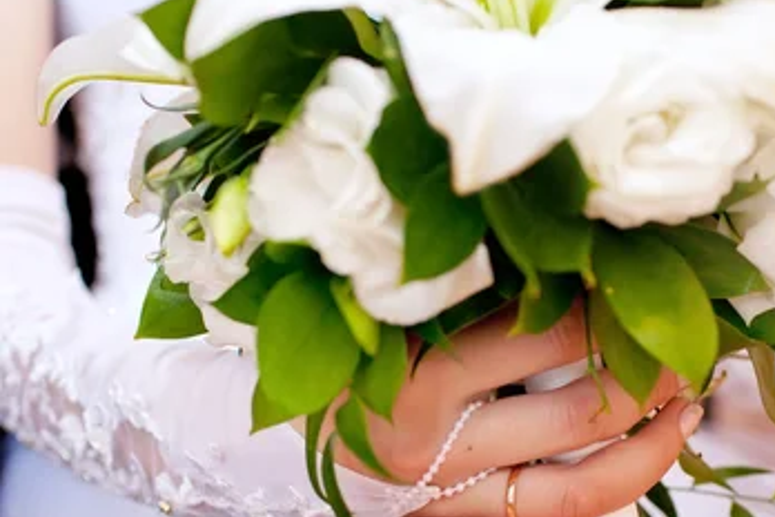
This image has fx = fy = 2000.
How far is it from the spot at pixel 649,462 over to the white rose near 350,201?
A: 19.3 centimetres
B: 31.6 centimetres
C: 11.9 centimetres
A
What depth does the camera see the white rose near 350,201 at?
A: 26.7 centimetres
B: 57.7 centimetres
B
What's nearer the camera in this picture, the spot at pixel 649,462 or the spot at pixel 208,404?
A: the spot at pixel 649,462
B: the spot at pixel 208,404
A
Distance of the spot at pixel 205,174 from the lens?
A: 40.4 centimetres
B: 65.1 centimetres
B
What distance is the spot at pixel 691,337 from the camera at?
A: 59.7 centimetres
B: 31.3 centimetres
A
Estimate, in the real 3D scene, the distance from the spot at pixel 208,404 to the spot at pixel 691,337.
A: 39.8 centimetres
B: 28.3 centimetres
A
